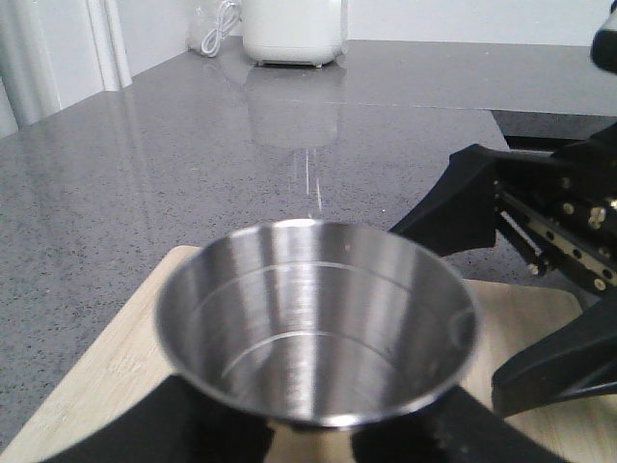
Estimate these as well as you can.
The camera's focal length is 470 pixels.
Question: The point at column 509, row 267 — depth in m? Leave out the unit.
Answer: 0.367

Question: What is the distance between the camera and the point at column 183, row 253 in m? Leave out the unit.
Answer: 0.347

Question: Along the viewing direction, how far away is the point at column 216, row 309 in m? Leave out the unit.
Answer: 0.109

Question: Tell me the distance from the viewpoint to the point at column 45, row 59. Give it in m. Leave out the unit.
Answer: 0.667

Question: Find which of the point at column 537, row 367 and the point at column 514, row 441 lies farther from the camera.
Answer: point at column 537, row 367

